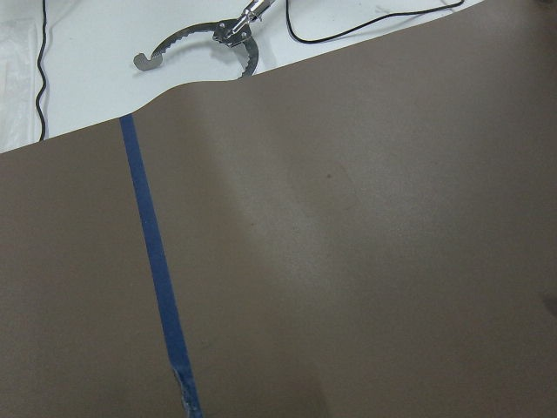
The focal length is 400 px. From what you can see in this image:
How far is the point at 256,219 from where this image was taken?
0.837ft

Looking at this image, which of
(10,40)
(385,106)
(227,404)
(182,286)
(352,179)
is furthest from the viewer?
(10,40)

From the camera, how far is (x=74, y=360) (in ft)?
0.717

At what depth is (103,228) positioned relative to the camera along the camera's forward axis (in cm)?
26.1

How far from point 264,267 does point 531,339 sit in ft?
0.475

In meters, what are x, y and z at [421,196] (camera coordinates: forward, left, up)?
(0.255, -0.090, 0.009)

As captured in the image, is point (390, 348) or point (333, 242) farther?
point (333, 242)

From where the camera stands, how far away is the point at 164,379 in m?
0.209

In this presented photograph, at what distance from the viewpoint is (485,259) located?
0.230 meters

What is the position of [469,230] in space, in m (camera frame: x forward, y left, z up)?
(0.240, -0.113, -0.011)

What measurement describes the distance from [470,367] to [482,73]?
0.220 meters

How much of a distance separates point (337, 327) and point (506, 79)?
0.230 meters

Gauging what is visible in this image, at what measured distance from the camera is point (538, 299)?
0.216 m

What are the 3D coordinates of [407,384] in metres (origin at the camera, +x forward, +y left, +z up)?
(0.199, -0.063, -0.085)

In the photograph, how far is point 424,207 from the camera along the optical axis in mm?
251

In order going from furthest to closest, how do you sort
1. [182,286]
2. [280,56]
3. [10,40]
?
1. [10,40]
2. [280,56]
3. [182,286]

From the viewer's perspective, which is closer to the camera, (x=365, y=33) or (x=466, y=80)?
(x=466, y=80)

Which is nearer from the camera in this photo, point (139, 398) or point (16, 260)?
point (139, 398)

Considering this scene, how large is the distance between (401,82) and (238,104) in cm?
12.6

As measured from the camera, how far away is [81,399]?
0.208 m

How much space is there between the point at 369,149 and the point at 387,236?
0.223ft

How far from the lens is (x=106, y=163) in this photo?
0.952 feet

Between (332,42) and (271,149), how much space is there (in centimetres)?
29.1
